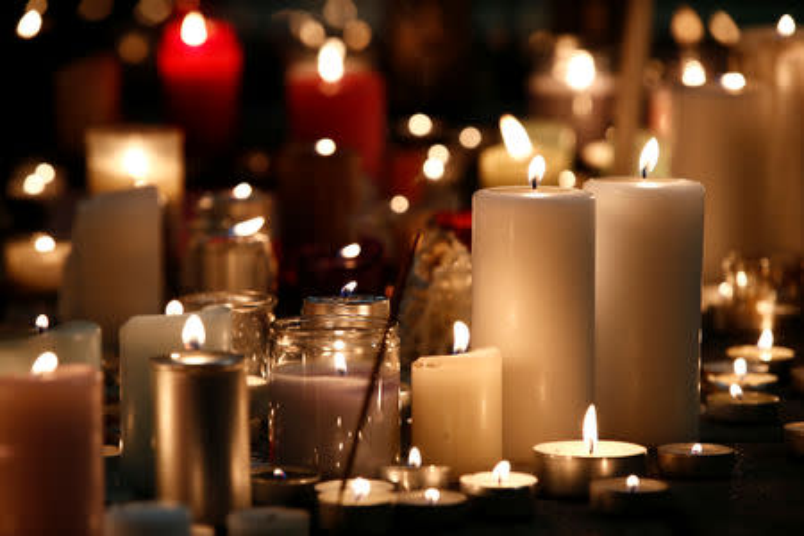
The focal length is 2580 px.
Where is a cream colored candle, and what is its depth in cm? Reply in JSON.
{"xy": [649, 306], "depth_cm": 141.7}
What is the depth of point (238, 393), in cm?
125.0
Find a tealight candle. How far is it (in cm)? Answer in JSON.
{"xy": [585, 461], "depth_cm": 131.9}
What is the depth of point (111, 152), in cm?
209.5
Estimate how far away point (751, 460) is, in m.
1.398
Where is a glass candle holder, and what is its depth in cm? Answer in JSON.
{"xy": [333, 393], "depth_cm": 133.3}
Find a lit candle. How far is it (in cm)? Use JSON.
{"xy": [536, 306], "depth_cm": 137.9}
